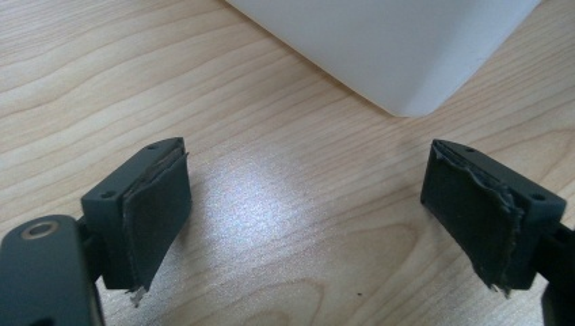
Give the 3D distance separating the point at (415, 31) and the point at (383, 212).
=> approx. 5.9 centimetres
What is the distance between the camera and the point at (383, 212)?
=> approx. 10.4 centimetres
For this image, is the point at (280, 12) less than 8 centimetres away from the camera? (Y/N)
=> N
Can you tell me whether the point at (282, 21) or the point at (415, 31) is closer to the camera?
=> the point at (415, 31)
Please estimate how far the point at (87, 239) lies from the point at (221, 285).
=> approx. 4.4 centimetres
